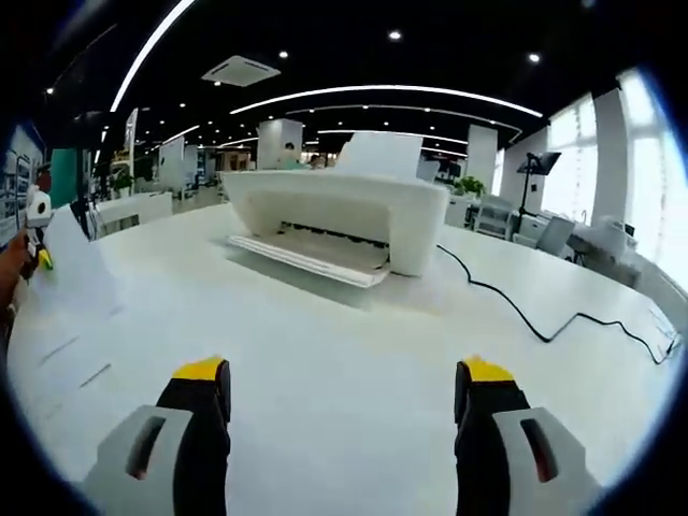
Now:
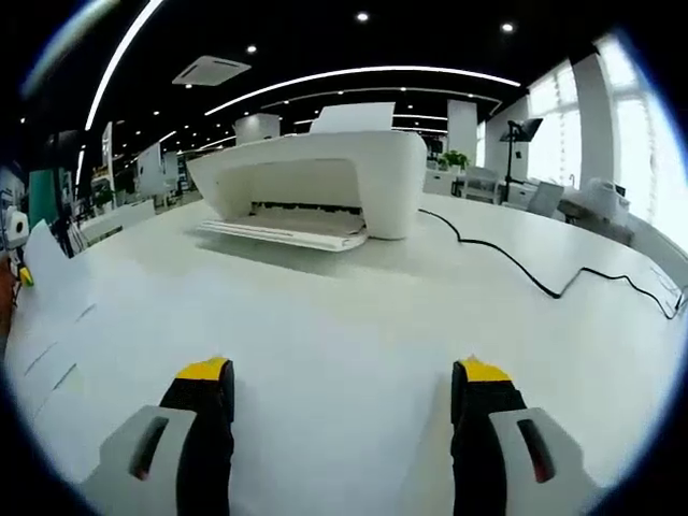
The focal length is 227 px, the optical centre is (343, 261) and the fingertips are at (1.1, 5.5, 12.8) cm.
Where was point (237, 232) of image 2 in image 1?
[270, 254]
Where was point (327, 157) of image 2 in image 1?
[362, 198]
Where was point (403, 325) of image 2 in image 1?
[416, 357]
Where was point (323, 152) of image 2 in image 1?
[358, 193]
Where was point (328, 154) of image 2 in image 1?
[363, 196]
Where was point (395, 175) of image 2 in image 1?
[421, 225]
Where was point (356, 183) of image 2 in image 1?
[384, 222]
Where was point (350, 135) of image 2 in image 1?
[387, 184]
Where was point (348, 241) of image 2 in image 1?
[374, 277]
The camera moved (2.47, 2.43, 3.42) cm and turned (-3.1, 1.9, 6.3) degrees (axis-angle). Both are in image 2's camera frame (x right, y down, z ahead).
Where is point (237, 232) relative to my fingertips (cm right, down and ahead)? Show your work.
Same point in image 1: (270, 254)
Lens distortion: too large to triangulate
Depth ~ 28.5 cm
Right of the camera ~ -14.5 cm
Down from the camera ~ -3.9 cm
From the fingertips = (right, down, depth) - fingertips = (-14.5, -3.9, 28.5) - (1.1, 5.5, 12.8) = (-15.6, -9.4, 15.7) cm
Between the fingers? no
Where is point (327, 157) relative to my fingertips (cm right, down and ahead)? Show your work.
Same point in image 1: (362, 198)
Lens distortion: too large to triangulate
Depth ~ 24.2 cm
Right of the camera ~ -1.8 cm
Down from the camera ~ -12.0 cm
From the fingertips = (right, down, depth) - fingertips = (-1.8, -12.0, 24.2) - (1.1, 5.5, 12.8) = (-2.9, -17.5, 11.4) cm
Between the fingers? no
